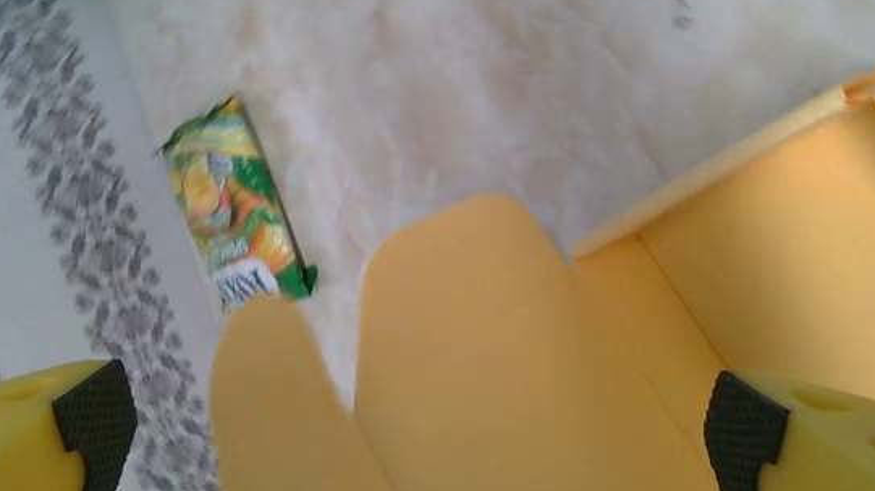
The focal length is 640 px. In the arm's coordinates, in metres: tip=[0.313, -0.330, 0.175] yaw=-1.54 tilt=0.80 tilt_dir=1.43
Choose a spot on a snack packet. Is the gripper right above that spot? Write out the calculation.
Snack packet: pixel (225, 193)
Where the gripper would land: (781, 158)
Offset right in the image: about -0.325 m
Offset up in the image: about -0.098 m
Image right, in the arm's axes = (cos(yaw), sin(yaw)) = (cos(-1.54), sin(-1.54)) = (0.031, -1.000)
Image up, in the arm's axes = (-sin(yaw), cos(yaw)) = (1.000, 0.031)
Move = offset right * image right + offset up * image up = -0.325 * (0.031, -1.000) + (-0.098) * (1.000, 0.031) = (-0.108, 0.322) m
New position = tip + move = (0.313, -0.330) + (-0.108, 0.322) = (0.205, -0.008) m
Length of the move = sqrt((-0.108)^2 + 0.322^2) = 0.340 m
Lined up (within 0.02 m)? 0.340 >= 0.02, so no
